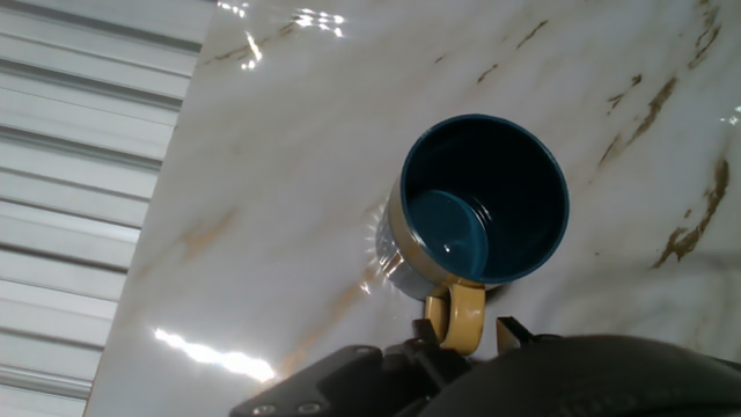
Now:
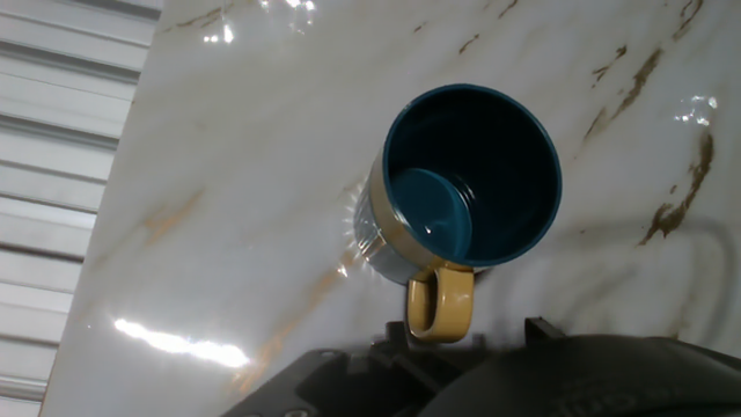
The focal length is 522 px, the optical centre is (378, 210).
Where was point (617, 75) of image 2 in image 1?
[632, 103]
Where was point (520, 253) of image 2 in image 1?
[528, 271]
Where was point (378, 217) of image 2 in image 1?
[396, 237]
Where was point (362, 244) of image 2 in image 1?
[383, 261]
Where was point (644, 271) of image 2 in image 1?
[658, 293]
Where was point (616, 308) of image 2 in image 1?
[630, 329]
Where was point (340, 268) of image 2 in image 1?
[362, 283]
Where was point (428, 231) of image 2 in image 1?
[447, 249]
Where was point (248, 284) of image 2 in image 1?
[275, 297]
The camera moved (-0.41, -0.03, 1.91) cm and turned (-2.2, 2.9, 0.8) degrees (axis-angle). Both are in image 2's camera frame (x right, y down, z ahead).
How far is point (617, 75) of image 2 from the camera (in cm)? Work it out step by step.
In image 1: (632, 103)
Lens distortion: small
Without the rotation = (632, 103) rotated by (2.2, -2.9, -0.8) degrees = (600, 81)
Parallax in x = 600 - 617 = -17 px
Pixels from centre = 600 - 378 = 222 px
Depth = (focal length × move right - pixels from centre × move ahead) / parallax = (522 × (-0.41) - 222 × 1.91) / (-17) = (-214.02 - 424.02) / (-17) = -638.04 / (-17) = 37.5 cm
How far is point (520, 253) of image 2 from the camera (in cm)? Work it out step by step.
In image 1: (528, 271)
Lens distortion: small
Without the rotation = (528, 271) rotated by (2.2, -2.9, -0.8) degrees = (500, 248)
Parallax in x = 500 - 520 = -20 px
Pixels from centre = 500 - 378 = 122 px
Depth = (focal length × move right - pixels from centre × move ahead) / parallax = (522 × (-0.41) - 122 × 1.91) / (-20) = (-214.02 - 233.02) / (-20) = -447.04 / (-20) = 22.4 cm
